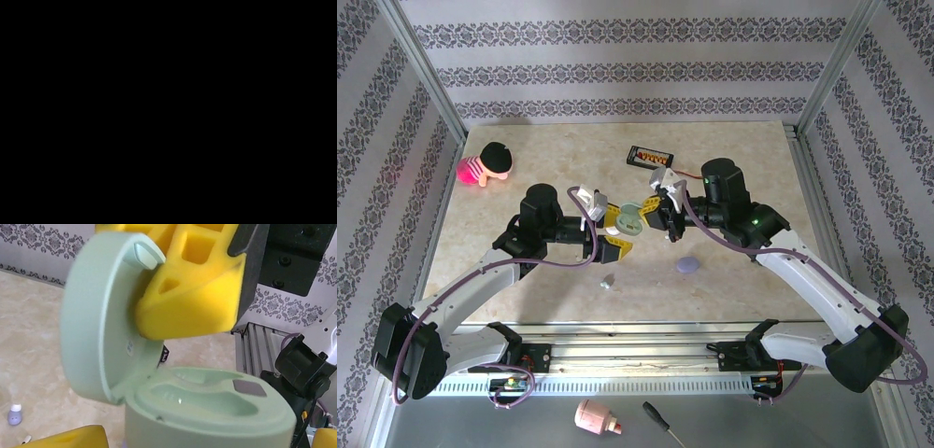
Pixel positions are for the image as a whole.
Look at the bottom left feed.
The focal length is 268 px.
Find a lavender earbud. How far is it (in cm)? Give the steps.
Pixel: (15, 415)
Edges: (14, 403), (14, 425)
Span in the image = 425 − 403 = 22 px
Actual span ≈ 2.7 cm
Distance from the camera = focal length × actual span / span in the image = 268 × 2.7 / 22 = 32.9 cm
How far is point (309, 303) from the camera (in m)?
0.718
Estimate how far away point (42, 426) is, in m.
0.359
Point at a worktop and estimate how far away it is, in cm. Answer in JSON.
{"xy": [35, 349], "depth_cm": 46.6}
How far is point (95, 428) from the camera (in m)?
0.088
